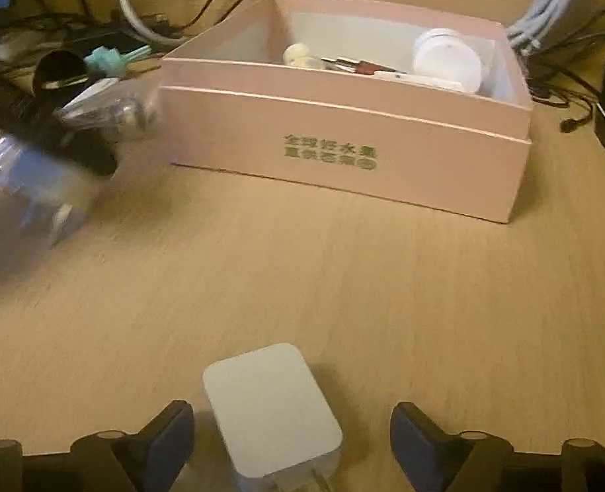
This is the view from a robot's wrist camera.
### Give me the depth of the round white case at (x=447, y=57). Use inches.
13.4 in.

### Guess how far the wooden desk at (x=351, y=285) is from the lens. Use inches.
8.4 in.

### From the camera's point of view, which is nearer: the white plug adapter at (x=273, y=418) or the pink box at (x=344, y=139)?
The white plug adapter.

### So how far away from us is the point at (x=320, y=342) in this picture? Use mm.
188 mm.

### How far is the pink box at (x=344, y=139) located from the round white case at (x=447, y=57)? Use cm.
15.6 cm.

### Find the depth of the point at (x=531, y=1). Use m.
0.383 m.

